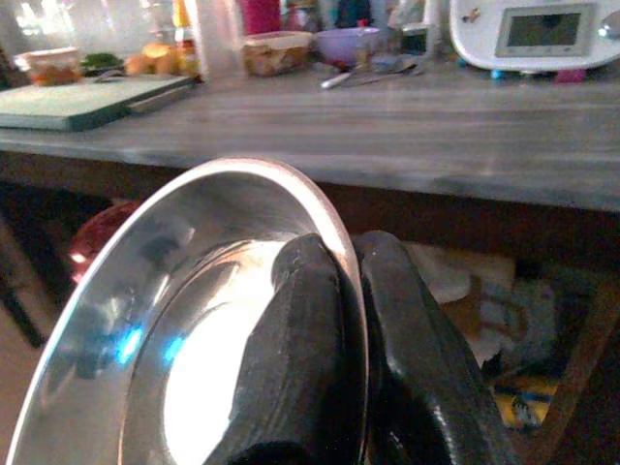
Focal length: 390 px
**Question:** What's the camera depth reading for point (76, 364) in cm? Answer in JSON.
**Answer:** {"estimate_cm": 17}

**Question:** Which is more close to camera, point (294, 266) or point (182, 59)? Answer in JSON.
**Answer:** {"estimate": "point (294, 266)"}

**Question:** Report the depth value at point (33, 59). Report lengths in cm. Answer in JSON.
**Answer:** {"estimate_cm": 78}

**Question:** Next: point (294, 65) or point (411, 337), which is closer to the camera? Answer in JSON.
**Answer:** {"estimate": "point (411, 337)"}

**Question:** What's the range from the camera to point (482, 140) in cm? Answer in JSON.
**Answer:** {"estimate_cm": 36}

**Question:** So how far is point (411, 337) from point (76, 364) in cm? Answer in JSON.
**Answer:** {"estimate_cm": 17}

